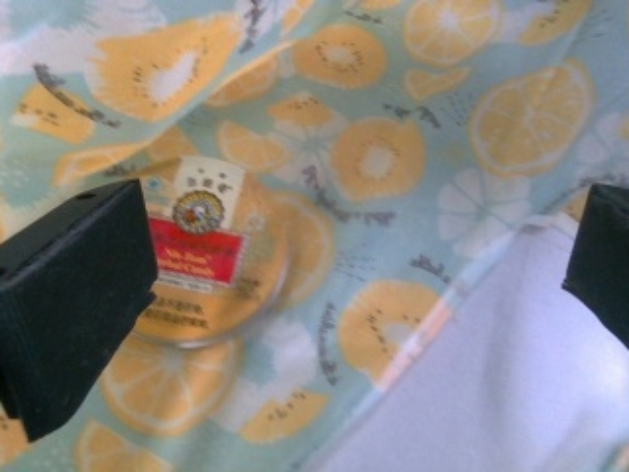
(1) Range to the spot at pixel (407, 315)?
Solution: 163 mm
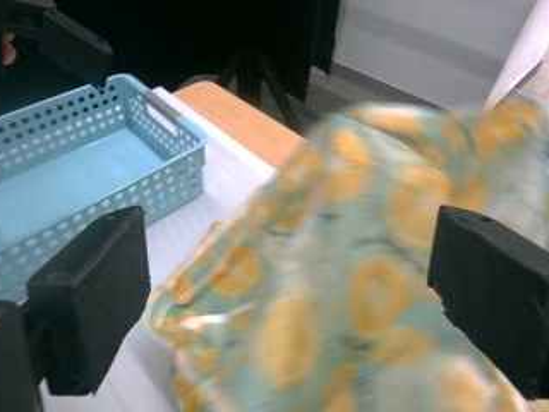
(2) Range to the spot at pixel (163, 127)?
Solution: 485 mm
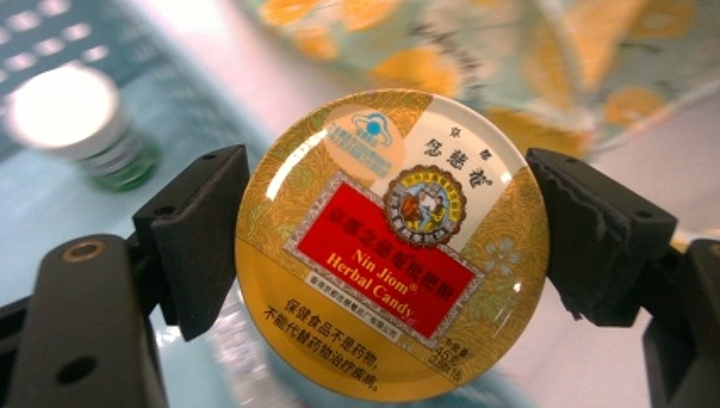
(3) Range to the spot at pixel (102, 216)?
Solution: 197 mm
